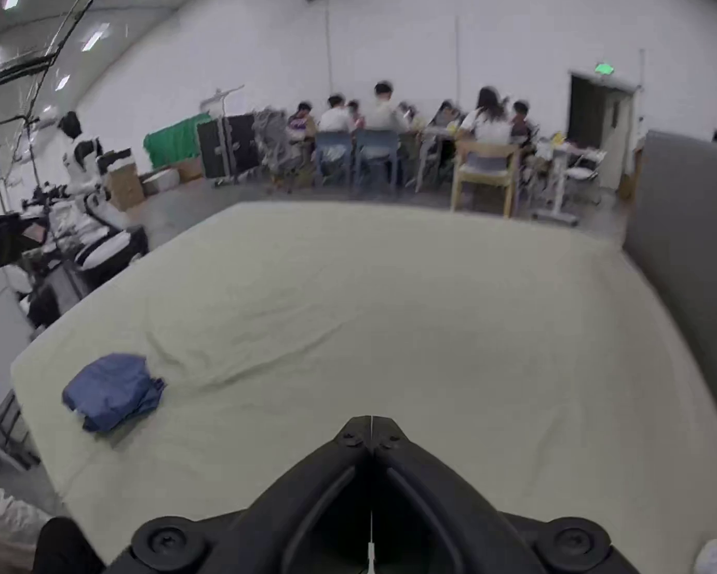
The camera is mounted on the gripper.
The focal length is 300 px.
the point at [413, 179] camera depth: 3.65 metres.
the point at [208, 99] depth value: 6.36 metres.
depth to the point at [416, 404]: 0.45 metres.
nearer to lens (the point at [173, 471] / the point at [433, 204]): The point at [173, 471].
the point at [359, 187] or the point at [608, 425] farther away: The point at [359, 187].
